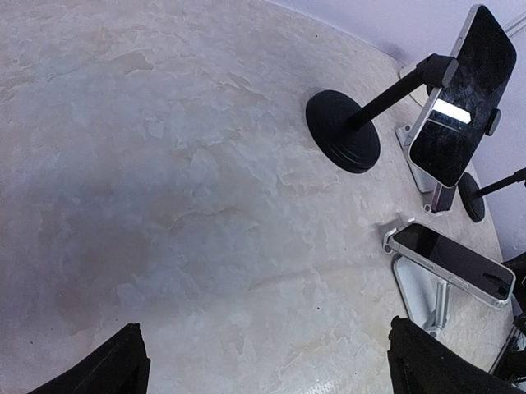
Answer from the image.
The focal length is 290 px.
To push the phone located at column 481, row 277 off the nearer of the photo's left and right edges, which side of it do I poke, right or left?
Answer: left
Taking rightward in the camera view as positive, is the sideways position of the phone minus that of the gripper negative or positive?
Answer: positive
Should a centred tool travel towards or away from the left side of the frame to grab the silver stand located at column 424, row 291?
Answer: away from
